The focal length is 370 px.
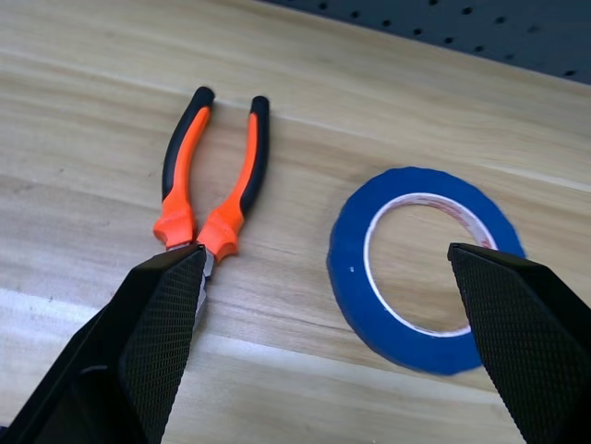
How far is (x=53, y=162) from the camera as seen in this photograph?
0.644 ft

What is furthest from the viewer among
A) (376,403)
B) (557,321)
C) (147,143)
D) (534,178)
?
(534,178)

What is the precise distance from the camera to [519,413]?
72 millimetres

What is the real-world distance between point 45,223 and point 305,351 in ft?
0.48

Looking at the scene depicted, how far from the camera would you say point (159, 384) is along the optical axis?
0.07 metres

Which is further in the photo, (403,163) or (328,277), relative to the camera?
(403,163)

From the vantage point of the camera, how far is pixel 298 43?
10.18 inches

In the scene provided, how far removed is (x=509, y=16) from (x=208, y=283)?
10.47 inches

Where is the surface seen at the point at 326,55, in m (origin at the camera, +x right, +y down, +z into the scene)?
(0.025, -0.119, 0.258)

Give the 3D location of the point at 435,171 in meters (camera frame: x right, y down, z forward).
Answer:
(0.090, -0.032, 0.225)

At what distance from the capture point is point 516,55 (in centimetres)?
27.5

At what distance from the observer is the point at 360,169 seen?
226mm

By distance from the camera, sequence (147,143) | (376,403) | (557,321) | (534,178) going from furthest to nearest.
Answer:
(534,178) > (147,143) > (376,403) > (557,321)

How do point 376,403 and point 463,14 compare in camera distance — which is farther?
point 463,14

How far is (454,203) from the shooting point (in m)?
0.22

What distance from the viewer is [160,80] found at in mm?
228

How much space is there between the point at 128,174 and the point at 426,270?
17.6 cm

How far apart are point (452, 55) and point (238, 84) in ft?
0.55

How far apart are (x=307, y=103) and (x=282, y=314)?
13.7 cm

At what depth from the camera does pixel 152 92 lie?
0.22 meters

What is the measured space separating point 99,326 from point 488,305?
8.2 cm

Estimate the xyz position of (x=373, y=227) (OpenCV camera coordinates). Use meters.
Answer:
(0.048, 0.003, 0.211)
